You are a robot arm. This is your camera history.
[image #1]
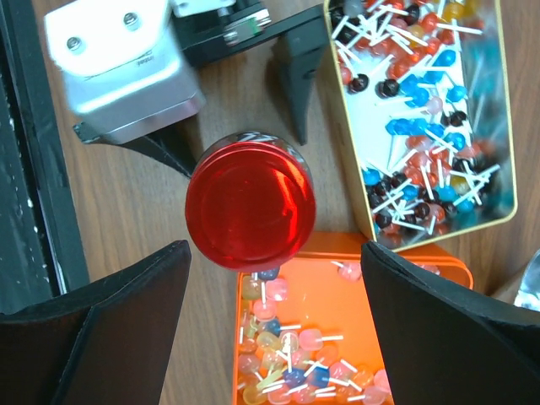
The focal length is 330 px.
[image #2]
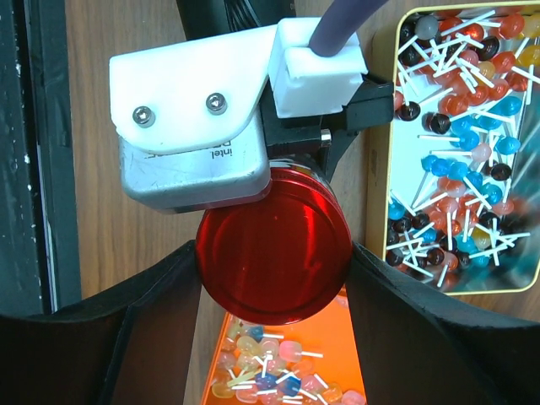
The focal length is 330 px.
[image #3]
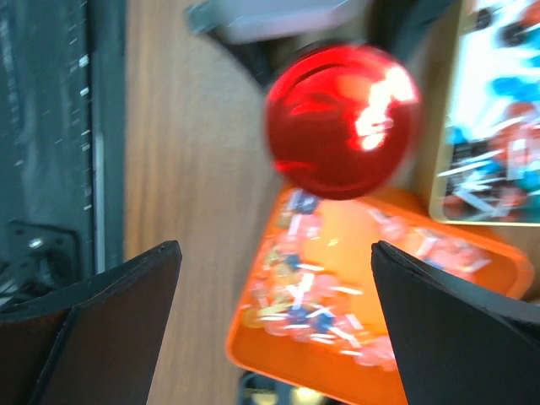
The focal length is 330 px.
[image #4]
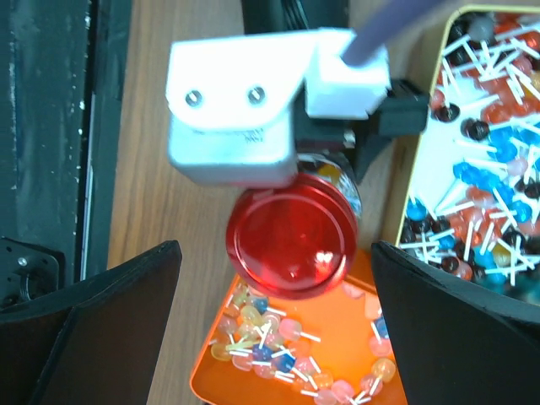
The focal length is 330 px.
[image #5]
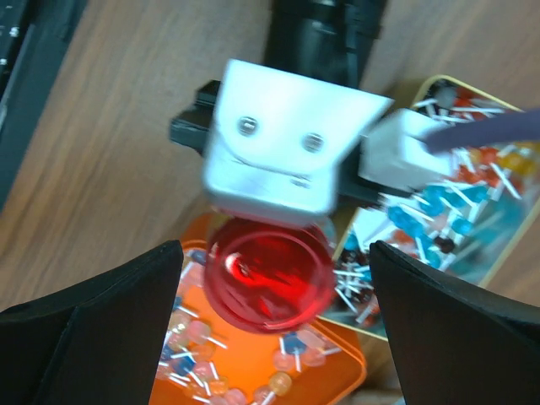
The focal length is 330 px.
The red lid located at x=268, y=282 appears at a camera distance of 149 mm.
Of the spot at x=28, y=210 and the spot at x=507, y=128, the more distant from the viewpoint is the spot at x=28, y=210.
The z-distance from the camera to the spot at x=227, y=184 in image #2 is 87 mm.
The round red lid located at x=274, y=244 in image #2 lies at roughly 123 mm from the camera.
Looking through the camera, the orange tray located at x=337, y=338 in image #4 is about 328 mm away.
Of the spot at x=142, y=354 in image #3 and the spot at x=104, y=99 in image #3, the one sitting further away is the spot at x=104, y=99 in image #3.
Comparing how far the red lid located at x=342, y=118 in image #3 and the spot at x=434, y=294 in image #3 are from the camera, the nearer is the spot at x=434, y=294 in image #3.
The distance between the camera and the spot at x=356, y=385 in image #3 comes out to 313 mm.
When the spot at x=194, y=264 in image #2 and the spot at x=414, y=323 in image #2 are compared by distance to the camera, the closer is the spot at x=414, y=323 in image #2.
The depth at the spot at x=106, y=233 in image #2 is 283 mm.
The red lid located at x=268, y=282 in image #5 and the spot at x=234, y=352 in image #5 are 212 mm apart.
